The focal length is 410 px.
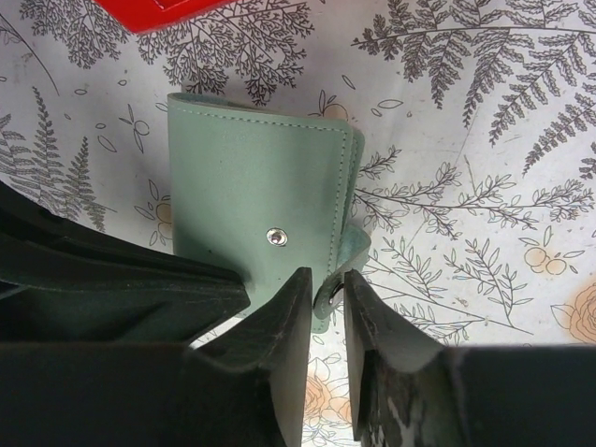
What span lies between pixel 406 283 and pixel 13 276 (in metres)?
0.149

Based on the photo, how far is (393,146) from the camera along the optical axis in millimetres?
162

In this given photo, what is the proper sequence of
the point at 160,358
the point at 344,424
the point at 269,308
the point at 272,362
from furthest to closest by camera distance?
the point at 344,424 > the point at 269,308 > the point at 272,362 > the point at 160,358

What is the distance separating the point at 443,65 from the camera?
0.145 metres

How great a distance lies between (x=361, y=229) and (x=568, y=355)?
0.150 metres

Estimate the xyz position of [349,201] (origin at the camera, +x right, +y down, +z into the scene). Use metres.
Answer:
(0.021, -0.009, 0.160)

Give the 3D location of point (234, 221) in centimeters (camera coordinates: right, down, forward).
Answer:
(-2.6, -0.1, 16.9)

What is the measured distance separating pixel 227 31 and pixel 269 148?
49 millimetres

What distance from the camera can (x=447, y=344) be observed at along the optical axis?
0.198m

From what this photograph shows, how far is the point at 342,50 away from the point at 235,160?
0.058m

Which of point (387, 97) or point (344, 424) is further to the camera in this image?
point (344, 424)

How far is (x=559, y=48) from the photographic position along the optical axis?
0.133 meters

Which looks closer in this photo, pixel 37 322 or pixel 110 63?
pixel 37 322

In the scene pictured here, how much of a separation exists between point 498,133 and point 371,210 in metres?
0.059

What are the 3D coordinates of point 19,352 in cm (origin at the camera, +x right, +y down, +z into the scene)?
(-2.3, 1.1, 3.5)

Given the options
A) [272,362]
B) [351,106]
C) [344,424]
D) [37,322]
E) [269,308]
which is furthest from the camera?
[344,424]

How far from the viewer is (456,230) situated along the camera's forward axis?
171mm

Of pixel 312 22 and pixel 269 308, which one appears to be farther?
pixel 312 22

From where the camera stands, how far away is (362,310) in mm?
100

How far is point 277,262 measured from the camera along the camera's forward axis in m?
0.174

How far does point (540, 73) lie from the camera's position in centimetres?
13.8

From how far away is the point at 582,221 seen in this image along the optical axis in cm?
15.7

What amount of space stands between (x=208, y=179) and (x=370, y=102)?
7.1 cm
